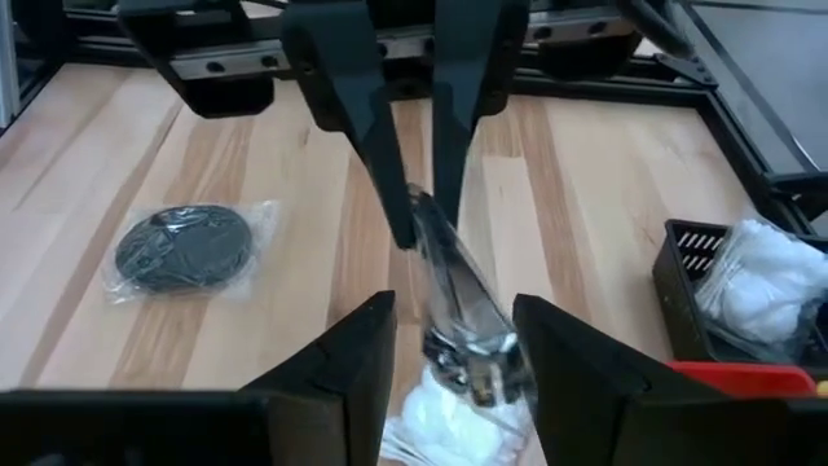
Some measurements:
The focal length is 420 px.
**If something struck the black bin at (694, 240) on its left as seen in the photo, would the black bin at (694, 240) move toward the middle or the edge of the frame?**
the edge

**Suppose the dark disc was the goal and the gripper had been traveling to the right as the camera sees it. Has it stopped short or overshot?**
overshot

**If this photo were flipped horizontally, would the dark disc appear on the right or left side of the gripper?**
right

